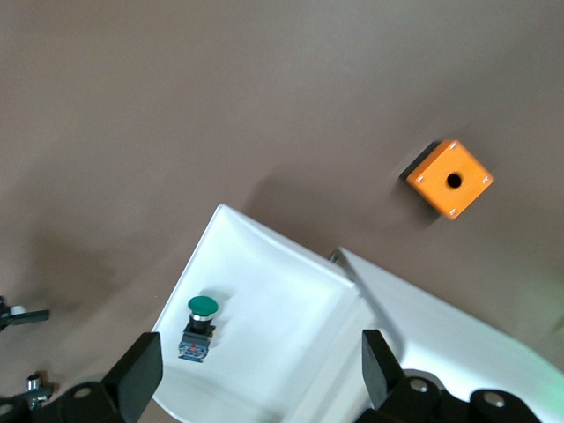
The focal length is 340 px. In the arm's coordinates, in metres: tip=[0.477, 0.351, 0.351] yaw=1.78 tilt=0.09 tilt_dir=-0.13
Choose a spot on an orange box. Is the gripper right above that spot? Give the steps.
Orange box: pixel (447, 175)
Where the gripper would land: (281, 205)
Offset right in the image: about 0.218 m
Offset up in the image: about 0.048 m
Image right, in the arm's axes = (cos(yaw), sin(yaw)) = (cos(1.78), sin(1.78)) = (-0.208, 0.978)
Image up, in the arm's axes = (-sin(yaw), cos(yaw)) = (-0.978, -0.208)
Move = offset right * image right + offset up * image up = 0.218 * (-0.208, 0.978) + 0.048 * (-0.978, -0.208) = (-0.092, 0.203) m
New position = tip + move = (0.477, 0.351) + (-0.092, 0.203) = (0.385, 0.554) m
Length of the move = sqrt((-0.092)^2 + 0.203^2) = 0.223 m
Lined up (within 0.02 m)? 0.223 >= 0.02, so no
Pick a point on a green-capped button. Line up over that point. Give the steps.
Green-capped button: pixel (203, 306)
Where the gripper would land: (281, 205)
Offset right in the image: about -0.097 m
Offset up in the image: about -0.107 m
Image right, in the arm's axes = (cos(yaw), sin(yaw)) = (cos(1.78), sin(1.78)) = (-0.208, 0.978)
Image up, in the arm's axes = (-sin(yaw), cos(yaw)) = (-0.978, -0.208)
Move = offset right * image right + offset up * image up = -0.097 * (-0.208, 0.978) + (-0.107) * (-0.978, -0.208) = (0.125, -0.073) m
New position = tip + move = (0.477, 0.351) + (0.125, -0.073) = (0.602, 0.278) m
Length of the move = sqrt(0.125^2 + (-0.073)^2) = 0.145 m
Lined up before moving (within 0.02 m)? 0.145 >= 0.02, so no
